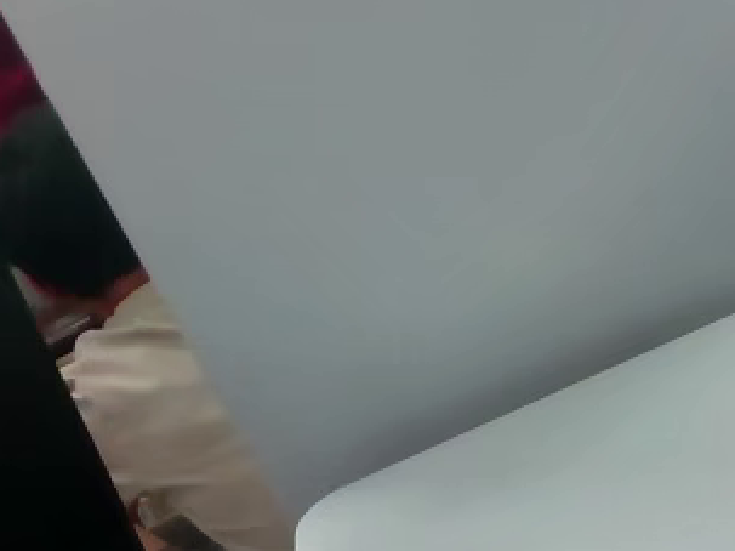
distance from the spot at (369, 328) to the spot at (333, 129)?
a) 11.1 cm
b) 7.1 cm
a
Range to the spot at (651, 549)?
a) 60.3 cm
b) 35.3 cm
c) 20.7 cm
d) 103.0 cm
a
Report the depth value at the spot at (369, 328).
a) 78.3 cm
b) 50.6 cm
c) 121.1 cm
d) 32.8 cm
a
